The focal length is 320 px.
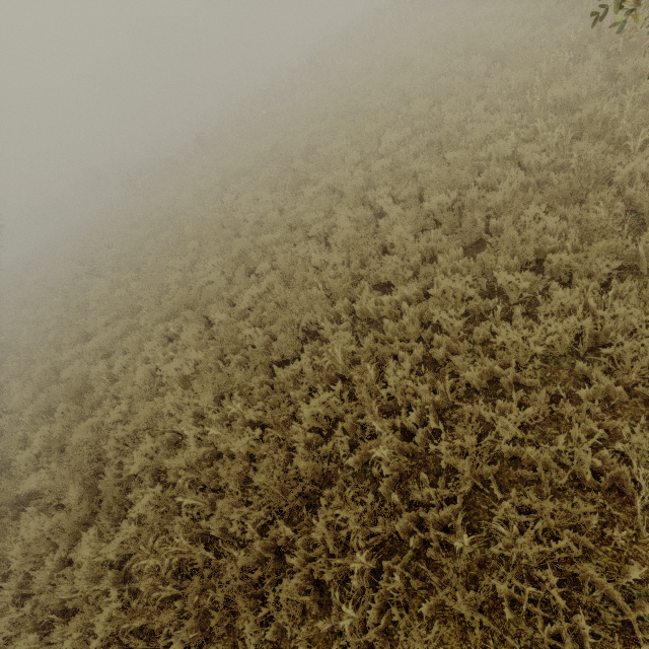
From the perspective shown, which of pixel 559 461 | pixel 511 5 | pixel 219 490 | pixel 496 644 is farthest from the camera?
pixel 511 5

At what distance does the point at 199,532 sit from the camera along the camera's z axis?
14.5 ft

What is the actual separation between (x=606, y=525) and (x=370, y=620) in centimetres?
229

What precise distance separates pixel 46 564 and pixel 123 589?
159cm

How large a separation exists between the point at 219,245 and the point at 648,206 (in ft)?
33.0

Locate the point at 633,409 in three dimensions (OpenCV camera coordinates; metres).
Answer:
(3.18, 0.87, 3.35)

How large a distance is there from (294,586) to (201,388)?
12.8ft

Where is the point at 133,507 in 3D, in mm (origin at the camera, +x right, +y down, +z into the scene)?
(-3079, 2948, 5227)

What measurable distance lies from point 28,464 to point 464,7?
82.4 feet

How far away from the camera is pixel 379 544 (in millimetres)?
3594

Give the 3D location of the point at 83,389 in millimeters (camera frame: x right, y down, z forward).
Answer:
(-6303, 1712, 8492)

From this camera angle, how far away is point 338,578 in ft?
11.3

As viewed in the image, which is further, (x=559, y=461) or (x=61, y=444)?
(x=61, y=444)

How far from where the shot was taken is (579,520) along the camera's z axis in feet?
9.82

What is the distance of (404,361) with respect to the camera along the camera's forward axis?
4.68 metres

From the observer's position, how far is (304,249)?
8.15 meters

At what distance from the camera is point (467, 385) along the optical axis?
4.30 meters

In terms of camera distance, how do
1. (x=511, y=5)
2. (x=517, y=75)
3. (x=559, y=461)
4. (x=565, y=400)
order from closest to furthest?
(x=559, y=461), (x=565, y=400), (x=517, y=75), (x=511, y=5)

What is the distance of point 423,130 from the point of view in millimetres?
9977

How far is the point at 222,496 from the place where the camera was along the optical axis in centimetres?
488

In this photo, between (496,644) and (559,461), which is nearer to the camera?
(496,644)

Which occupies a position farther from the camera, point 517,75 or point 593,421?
point 517,75
